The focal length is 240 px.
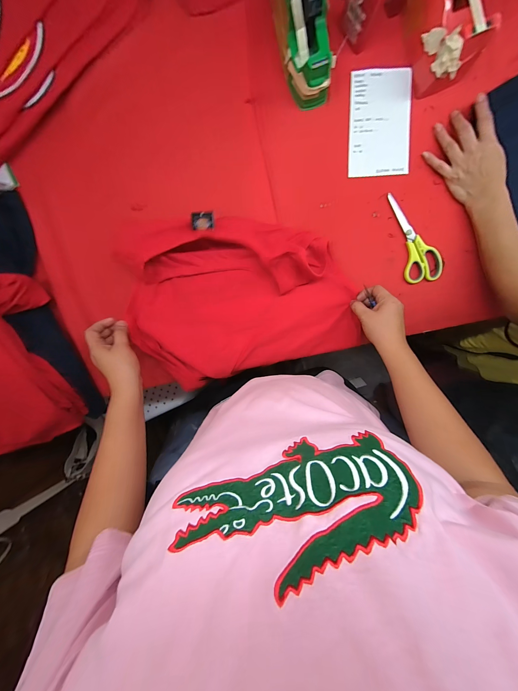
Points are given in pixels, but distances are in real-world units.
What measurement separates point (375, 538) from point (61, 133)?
2.453 feet

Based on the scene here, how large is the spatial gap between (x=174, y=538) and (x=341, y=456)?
6.09 inches

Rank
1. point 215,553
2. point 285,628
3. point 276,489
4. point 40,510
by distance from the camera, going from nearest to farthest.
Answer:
point 285,628 → point 215,553 → point 276,489 → point 40,510

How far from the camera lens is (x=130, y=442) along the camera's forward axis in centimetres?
38.7

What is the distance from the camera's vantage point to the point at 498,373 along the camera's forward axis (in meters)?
0.657

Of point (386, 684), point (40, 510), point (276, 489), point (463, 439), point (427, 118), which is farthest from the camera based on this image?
point (40, 510)

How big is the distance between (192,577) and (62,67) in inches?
29.82

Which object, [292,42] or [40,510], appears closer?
[292,42]

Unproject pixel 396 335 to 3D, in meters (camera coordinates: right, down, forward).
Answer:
(0.242, -0.019, 0.424)

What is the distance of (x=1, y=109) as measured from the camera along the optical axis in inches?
16.68

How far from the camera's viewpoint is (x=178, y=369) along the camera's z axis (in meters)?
0.537

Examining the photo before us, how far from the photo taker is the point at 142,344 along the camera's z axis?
0.523m

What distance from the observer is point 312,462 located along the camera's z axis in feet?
0.734

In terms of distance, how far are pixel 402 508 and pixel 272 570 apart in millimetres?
104

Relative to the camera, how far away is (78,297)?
51.8cm

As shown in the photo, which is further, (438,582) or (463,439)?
(463,439)

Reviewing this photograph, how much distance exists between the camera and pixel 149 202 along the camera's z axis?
18.79 inches

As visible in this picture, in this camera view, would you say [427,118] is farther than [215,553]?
Yes

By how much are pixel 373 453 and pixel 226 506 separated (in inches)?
5.39

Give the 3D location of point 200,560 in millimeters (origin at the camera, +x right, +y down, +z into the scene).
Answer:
(-43, 156, 180)

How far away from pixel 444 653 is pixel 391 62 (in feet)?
2.427

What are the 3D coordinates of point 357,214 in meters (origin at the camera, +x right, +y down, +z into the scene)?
(0.194, -0.260, 0.474)

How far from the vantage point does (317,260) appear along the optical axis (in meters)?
0.480
